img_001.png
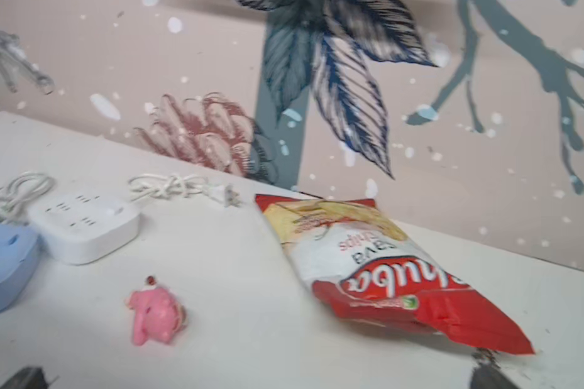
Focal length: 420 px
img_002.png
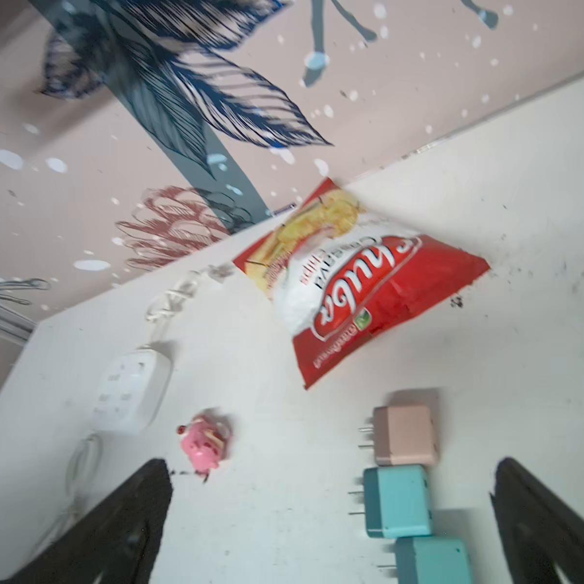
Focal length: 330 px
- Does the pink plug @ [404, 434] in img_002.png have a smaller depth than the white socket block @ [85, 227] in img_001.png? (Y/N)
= Y.
